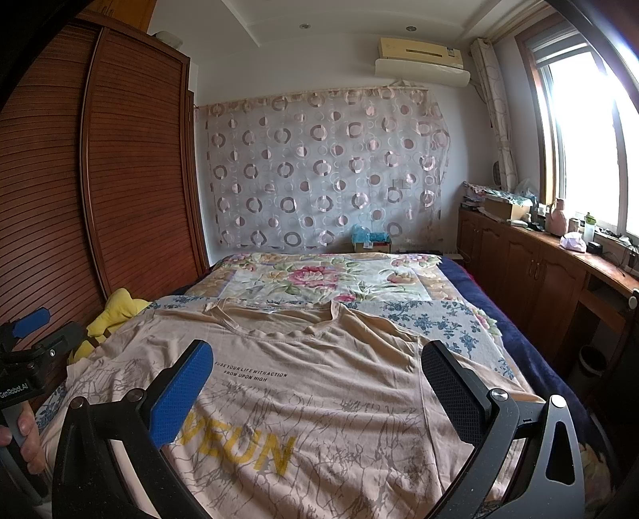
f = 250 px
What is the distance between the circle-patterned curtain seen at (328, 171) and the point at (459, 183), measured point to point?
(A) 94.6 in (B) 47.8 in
B
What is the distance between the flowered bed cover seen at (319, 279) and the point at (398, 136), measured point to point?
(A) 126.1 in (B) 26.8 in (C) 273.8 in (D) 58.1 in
D
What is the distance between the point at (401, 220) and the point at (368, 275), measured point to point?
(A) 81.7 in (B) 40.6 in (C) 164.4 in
B
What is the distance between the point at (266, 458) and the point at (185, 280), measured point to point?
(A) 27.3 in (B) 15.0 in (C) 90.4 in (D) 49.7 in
D
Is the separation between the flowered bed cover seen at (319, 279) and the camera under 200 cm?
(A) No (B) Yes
B
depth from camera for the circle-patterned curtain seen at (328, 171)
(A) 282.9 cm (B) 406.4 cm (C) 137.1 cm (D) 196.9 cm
D
